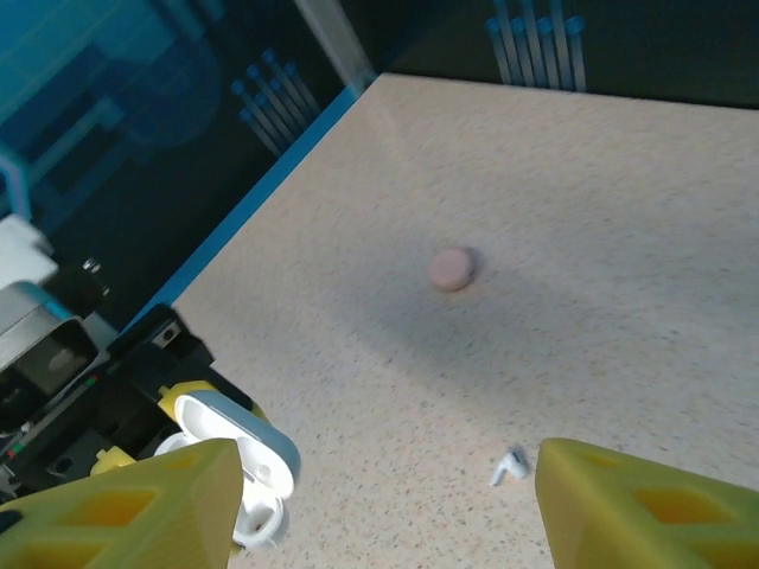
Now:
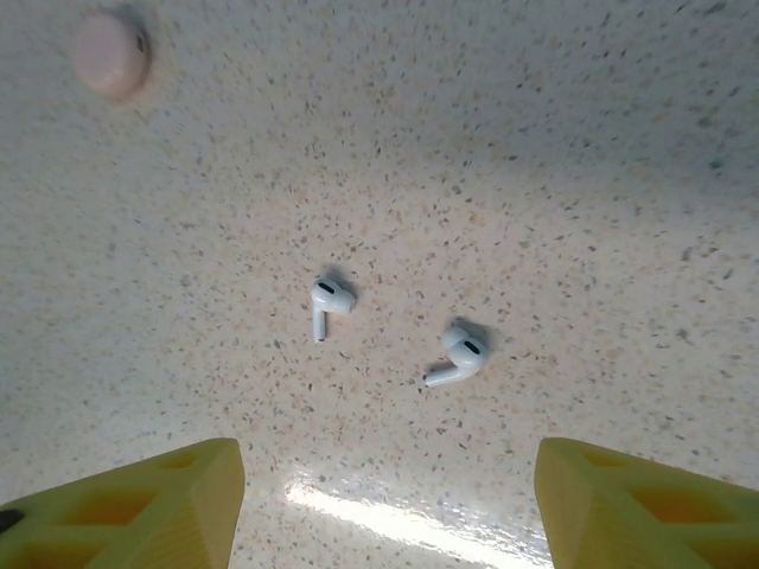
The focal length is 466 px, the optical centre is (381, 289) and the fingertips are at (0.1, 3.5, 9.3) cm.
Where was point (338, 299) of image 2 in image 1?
[518, 467]
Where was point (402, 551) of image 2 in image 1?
out of view
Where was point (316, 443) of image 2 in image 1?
[455, 546]
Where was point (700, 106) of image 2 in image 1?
out of view
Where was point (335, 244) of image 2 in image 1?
[529, 436]
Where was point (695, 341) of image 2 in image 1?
out of view
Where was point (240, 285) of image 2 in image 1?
[457, 425]
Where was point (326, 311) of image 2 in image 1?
[507, 470]
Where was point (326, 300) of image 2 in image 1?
[512, 464]
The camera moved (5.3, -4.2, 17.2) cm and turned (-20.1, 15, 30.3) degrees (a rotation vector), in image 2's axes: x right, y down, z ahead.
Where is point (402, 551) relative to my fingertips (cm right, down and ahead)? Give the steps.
In image 1: out of view, so can't triangulate
Estimated depth ≈ 22.6 cm
Right of the camera ≈ 1.1 cm
Down from the camera ≈ 12.9 cm
Offset = (right, down, depth) - fingertips = (1.1, 12.9, 22.6) - (0.1, 3.5, 9.3) = (1.0, 9.4, 13.3) cm
If I closed now, would that point be between the fingertips? no
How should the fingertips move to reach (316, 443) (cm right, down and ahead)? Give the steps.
In image 1: (455, 546)
Lens distortion: small
Without the rotation = (455, 546) rotated by (20.1, -15, -30.3) degrees = (400, 331)
Shift in y = 331 - 443 = -112 px
Pixels from centre = 331 - 289 = 42 px
Depth = (focal length · move down - pixels from centre · move ahead) / shift = (466 · (-4.2) - 42 · 17.2) / (-112) = (-1957.2 - 722.4) / (-112) = -2679.6 / (-112) = 23.9 cm
Right of the camera = (x - centre x) · depth / focal length = (316 - 381) · 23.9 / 466 = -3.3 cm
Down from the camera = (y - centre y) · depth / focal length = (443 - 289) · 23.9 / 466 = 7.9 cm
Offset = (right, down, depth) - fingertips = (-3.3, 7.9, 23.9) - (0.1, 3.5, 9.3) = (-3.4, 4.4, 14.6) cm
If I closed now, would that point be between the fingertips? no
